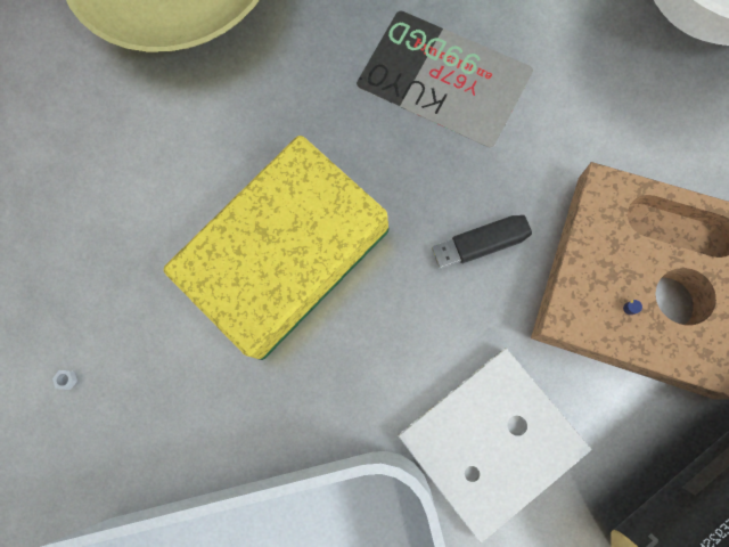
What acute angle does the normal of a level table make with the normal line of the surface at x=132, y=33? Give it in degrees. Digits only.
38
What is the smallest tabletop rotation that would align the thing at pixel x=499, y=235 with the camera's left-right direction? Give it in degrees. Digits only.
19
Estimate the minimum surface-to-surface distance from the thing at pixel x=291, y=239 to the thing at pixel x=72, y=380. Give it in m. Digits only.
0.074
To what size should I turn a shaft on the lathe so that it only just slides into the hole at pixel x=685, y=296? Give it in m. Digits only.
0.028
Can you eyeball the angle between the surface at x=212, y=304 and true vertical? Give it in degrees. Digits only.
90
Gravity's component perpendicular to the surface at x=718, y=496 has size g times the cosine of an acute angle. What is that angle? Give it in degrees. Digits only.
57
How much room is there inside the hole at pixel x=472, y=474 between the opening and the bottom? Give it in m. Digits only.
0.006
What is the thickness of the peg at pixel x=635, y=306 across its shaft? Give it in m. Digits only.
0.006
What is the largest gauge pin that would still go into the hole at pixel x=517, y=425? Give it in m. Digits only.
0.010
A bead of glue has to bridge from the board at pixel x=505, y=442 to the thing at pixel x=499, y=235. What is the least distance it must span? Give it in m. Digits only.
0.048
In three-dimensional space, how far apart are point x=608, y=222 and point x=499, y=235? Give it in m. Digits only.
0.053
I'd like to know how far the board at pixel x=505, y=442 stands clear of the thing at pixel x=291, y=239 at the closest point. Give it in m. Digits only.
0.076
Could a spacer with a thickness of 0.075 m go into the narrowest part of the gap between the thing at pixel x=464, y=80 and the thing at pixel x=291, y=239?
No.
